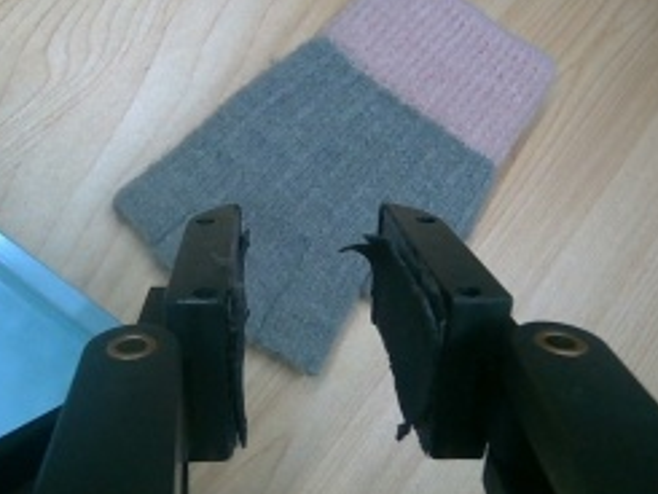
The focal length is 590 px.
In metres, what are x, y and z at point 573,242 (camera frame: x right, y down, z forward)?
(0.094, -0.001, 0.236)

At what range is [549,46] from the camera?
0.257m

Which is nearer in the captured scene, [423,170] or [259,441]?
[259,441]

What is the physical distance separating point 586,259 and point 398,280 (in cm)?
16.4

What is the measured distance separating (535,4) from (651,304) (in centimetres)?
13.4

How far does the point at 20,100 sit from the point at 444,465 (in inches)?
7.87

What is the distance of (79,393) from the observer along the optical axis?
63 millimetres

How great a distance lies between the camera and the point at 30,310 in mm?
188

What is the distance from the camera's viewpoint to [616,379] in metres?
0.070

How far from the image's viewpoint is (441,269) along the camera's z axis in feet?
0.287

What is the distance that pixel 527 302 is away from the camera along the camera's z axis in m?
0.225

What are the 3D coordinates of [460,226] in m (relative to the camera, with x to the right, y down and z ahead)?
(0.047, -0.007, 0.218)

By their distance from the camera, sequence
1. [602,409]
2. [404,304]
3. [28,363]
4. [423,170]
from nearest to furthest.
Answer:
[602,409] → [404,304] → [28,363] → [423,170]

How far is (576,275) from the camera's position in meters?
0.232

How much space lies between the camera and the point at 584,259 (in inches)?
9.24

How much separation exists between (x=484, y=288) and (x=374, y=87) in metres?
0.154

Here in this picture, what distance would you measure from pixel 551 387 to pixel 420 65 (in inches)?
7.09

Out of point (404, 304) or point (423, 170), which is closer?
point (404, 304)

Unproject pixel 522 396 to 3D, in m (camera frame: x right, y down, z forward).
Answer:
(0.023, 0.018, 0.071)

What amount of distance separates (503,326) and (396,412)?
0.132 m

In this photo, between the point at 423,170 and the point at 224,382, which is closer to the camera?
the point at 224,382

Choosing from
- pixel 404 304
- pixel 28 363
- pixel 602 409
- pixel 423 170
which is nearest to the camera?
pixel 602 409

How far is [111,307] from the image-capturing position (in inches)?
7.59
